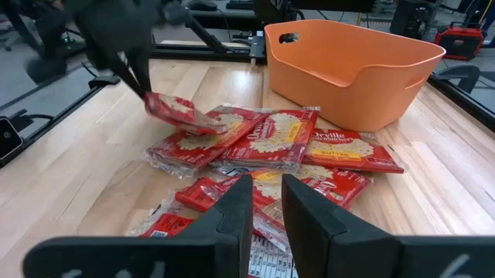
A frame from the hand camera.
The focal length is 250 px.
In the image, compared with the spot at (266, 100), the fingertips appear lower.
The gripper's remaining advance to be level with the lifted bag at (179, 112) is 0.207 m.
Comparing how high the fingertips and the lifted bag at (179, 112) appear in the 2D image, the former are lower.
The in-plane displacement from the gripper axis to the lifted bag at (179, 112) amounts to 0.093 m left and 0.021 m down.
